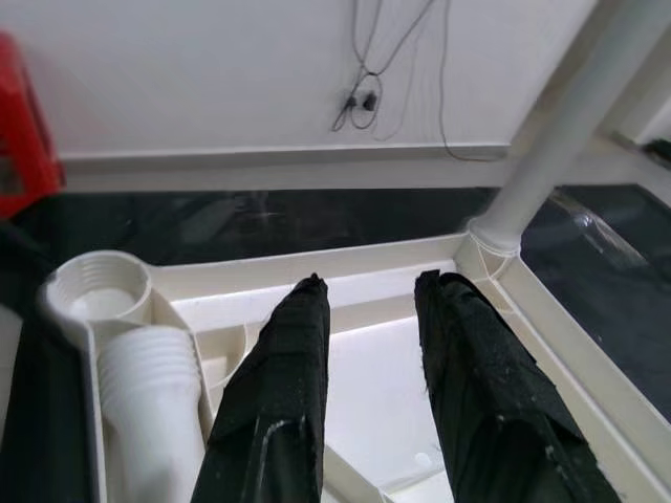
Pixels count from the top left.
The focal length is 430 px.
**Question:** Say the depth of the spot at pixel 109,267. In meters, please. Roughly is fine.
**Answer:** About 0.28 m

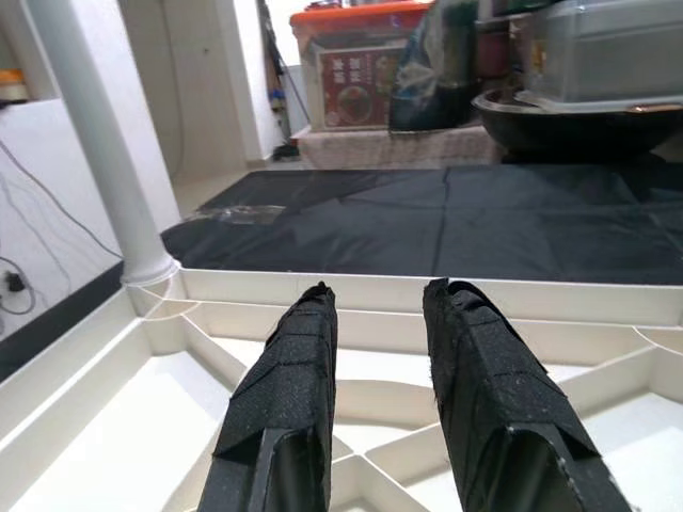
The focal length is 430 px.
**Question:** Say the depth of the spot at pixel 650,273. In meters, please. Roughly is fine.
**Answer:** About 0.40 m

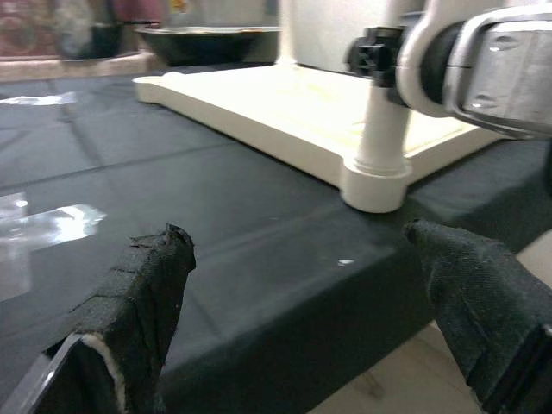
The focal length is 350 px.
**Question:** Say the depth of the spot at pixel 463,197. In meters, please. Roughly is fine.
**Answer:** About 0.34 m

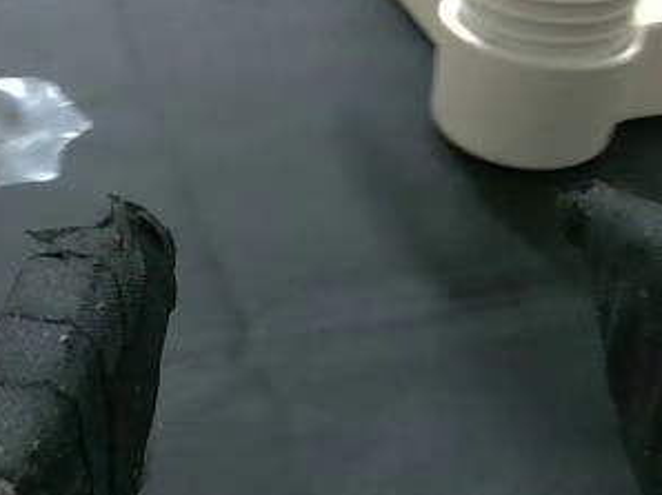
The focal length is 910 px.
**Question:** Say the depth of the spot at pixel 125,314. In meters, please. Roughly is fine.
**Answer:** About 0.08 m

